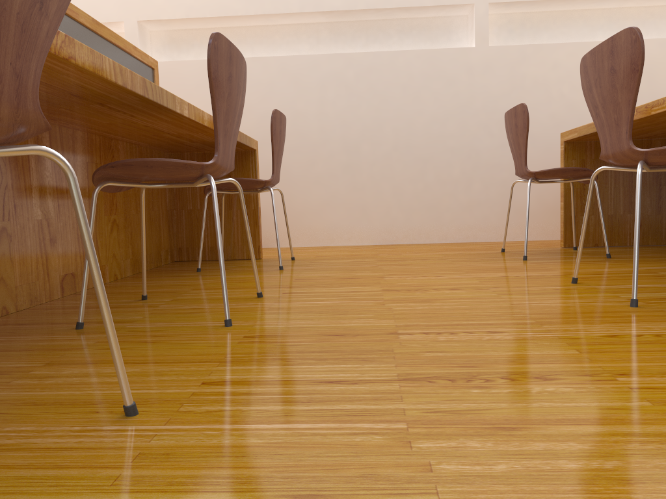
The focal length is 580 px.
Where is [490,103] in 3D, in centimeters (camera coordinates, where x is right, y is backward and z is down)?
(97, -358, -91)

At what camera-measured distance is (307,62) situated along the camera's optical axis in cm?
362

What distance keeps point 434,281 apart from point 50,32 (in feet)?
5.02

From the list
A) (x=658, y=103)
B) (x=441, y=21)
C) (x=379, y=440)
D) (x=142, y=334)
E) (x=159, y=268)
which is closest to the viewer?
(x=379, y=440)

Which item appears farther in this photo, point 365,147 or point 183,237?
point 365,147

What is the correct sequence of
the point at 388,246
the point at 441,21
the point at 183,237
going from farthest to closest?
the point at 441,21
the point at 388,246
the point at 183,237

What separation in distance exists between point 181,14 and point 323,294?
2.63 m

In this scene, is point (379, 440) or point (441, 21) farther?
point (441, 21)

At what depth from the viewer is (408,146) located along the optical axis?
11.9 ft

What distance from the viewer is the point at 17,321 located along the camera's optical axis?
1483 mm

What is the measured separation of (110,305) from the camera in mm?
1687

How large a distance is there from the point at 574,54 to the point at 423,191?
123 centimetres

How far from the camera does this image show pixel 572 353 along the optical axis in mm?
1022

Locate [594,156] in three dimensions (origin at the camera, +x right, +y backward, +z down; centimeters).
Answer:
(136, -301, -48)

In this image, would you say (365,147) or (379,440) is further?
(365,147)

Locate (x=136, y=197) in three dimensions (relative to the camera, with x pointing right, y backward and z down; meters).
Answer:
(-0.85, -2.50, -0.23)

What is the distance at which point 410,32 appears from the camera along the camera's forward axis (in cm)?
378

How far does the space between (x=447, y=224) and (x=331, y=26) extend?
4.95 ft

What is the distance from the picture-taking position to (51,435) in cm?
73

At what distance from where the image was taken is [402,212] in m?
3.66

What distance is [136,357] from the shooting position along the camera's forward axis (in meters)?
1.10

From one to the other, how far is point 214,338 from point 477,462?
0.74 m

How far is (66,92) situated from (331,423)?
106 centimetres
